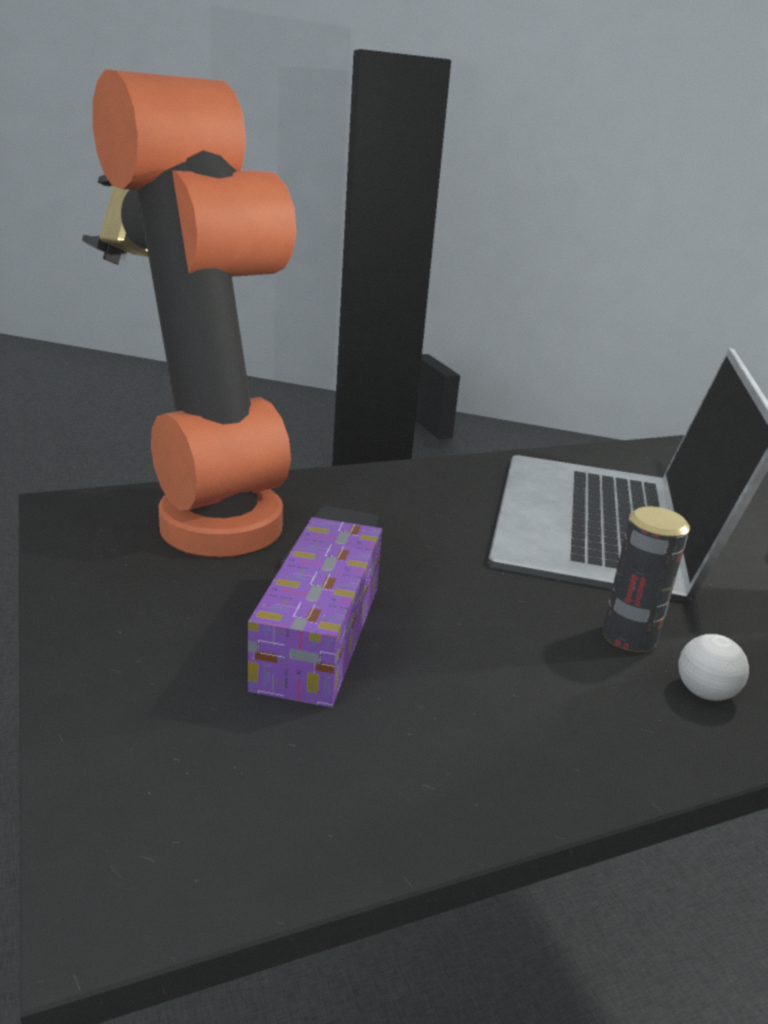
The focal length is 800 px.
Side to side, the width of the can at (644, 578) is about 0.051 metres.
Out of the laptop at (596, 503) and the can at (644, 578), the one further from the camera is the laptop.
The estimated depth of the box at (314, 613) from the camera is 0.655 metres.
A ruler laid along the can at (644, 578) would read about 0.140 metres.
distance from the can at (644, 578) to the laptop at (596, 503) is roughly 0.316 metres
